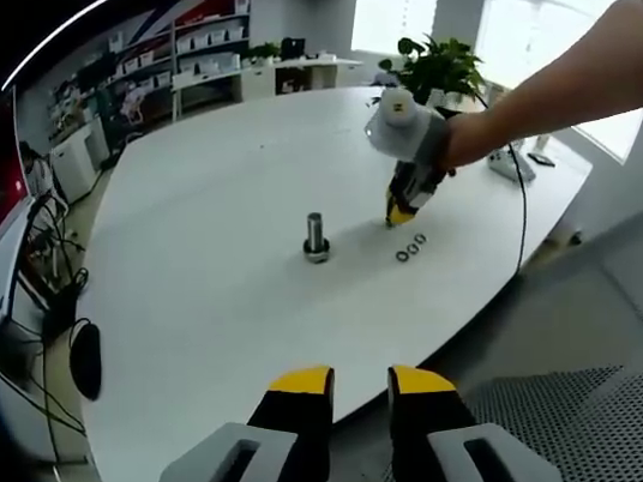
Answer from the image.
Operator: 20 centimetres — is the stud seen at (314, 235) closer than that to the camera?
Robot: no
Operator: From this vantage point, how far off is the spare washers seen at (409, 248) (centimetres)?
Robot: roughly 35.8 centimetres
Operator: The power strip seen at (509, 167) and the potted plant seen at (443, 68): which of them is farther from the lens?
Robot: the potted plant
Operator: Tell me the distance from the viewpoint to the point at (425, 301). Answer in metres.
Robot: roughly 0.294 metres
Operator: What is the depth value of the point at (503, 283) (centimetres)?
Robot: roughly 30.4 centimetres
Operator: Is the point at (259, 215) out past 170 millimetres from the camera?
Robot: yes
